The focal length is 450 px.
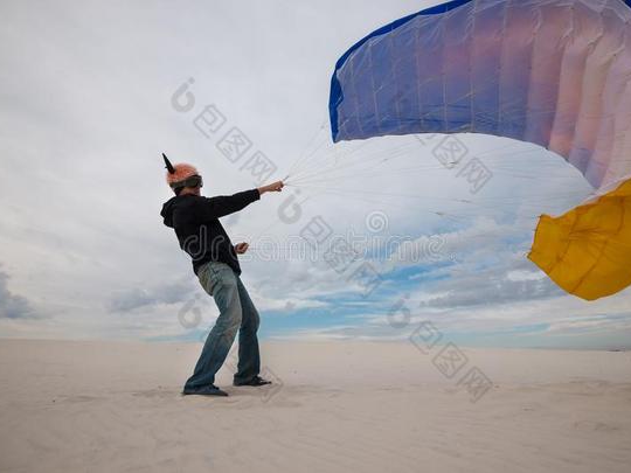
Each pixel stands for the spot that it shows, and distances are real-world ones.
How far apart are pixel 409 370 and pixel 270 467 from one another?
607cm

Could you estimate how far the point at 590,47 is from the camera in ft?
18.2

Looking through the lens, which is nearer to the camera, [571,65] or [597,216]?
[597,216]

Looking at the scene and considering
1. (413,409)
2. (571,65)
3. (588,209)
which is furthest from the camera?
(571,65)

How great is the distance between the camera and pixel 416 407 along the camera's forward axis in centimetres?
416

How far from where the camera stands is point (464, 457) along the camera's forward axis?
272 cm

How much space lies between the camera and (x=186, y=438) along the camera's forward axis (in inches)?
123

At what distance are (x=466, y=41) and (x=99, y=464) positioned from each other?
6286 mm

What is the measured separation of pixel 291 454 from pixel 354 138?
5535 millimetres

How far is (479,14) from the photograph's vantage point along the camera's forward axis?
5913 millimetres

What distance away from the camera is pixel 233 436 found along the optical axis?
10.4 ft

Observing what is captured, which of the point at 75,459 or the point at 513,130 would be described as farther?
the point at 513,130

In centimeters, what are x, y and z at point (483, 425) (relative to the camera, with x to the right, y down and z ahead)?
(132, 149, 346)

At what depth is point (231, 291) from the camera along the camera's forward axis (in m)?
5.14

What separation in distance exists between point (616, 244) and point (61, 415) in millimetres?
5837

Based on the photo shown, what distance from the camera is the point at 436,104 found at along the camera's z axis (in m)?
6.75

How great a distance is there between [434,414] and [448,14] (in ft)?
16.9

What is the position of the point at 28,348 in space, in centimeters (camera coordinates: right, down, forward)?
(-743, 291, 1174)

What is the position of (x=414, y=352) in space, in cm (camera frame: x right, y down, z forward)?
(288, 337, 1289)

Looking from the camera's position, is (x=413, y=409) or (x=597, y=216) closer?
(x=413, y=409)

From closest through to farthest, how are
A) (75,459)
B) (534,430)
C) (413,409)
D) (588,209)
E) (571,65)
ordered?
(75,459) < (534,430) < (413,409) < (588,209) < (571,65)

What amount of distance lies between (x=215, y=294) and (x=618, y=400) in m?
4.38

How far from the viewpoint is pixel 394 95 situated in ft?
22.4
